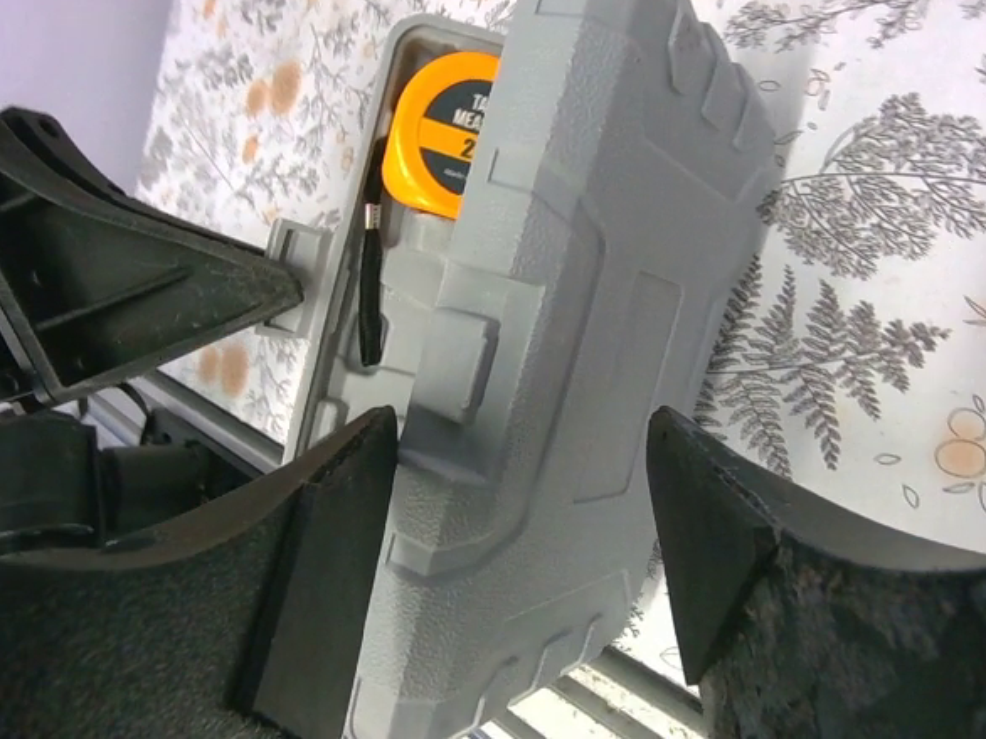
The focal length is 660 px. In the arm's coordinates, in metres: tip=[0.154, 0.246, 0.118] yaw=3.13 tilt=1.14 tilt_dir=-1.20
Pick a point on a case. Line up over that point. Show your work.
Case: pixel (554, 313)
Where the gripper would land: (521, 424)
Error right in the image ≈ 0.016 m
Error up in the image ≈ 0.022 m
Image right, in the arm's axes = (cos(yaw), sin(yaw)) = (cos(3.13), sin(3.13)) = (-1.000, 0.012)
Image up, in the arm's axes = (-sin(yaw), cos(yaw)) = (-0.012, -1.000)
Move = error right × image right + error up × image up = 0.016 × (-1.000, 0.012) + 0.022 × (-0.012, -1.000) = (-0.016, -0.022) m
Goal = tip + move = (0.154, 0.246) + (-0.016, -0.022) = (0.138, 0.224) m
Length of the move = √((-0.016)² + (-0.022)²) = 0.027 m
Lined up already (within 0.02 m)? 0.027 ≥ 0.02, so no
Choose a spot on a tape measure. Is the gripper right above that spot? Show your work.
Tape measure: pixel (445, 98)
Where the gripper would land: (521, 424)
Error right in the image ≈ -0.055 m
Error up in the image ≈ 0.108 m
Image right, in the arm's axes = (cos(yaw), sin(yaw)) = (cos(3.13), sin(3.13)) = (-1.000, 0.012)
Image up, in the arm's axes = (-sin(yaw), cos(yaw)) = (-0.012, -1.000)
Move = error right × image right + error up × image up = -0.055 × (-1.000, 0.012) + 0.108 × (-0.012, -1.000) = (0.054, -0.109) m
Goal = tip + move = (0.154, 0.246) + (0.054, -0.109) = (0.208, 0.137) m
Length of the move = √(0.054² + (-0.109)²) = 0.122 m
Lined up (within 0.02 m)? 0.122 ≥ 0.02, so no
